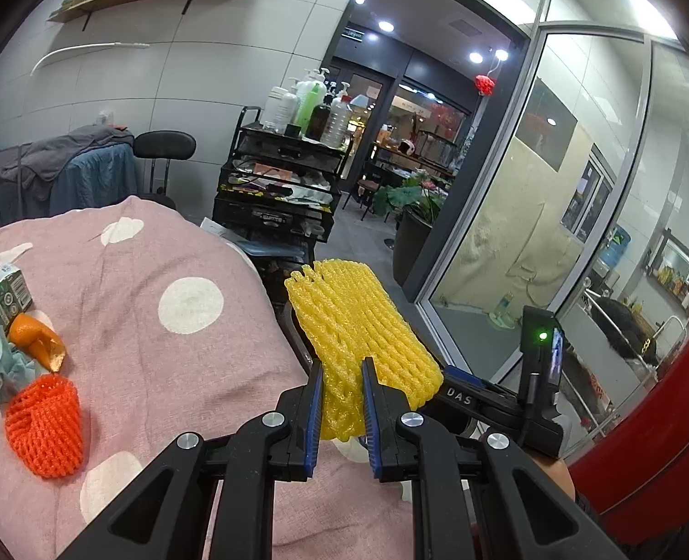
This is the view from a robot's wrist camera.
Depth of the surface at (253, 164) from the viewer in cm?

The camera is 71.8 cm from the surface at (253, 164).

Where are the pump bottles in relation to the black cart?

On top of it

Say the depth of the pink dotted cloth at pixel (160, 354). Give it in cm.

19.6 cm or so.

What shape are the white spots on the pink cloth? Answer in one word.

Round

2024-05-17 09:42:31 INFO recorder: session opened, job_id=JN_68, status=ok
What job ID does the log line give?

The job ID is JN_68.

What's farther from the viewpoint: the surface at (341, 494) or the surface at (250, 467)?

The surface at (341, 494) is more distant.

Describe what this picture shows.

A gripper holds a yellow foam net above a pink cloth with white spots, in a tiled room with a black cart of bottles and a glass doorway behind it.

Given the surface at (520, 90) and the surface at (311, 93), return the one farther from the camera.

the surface at (520, 90)

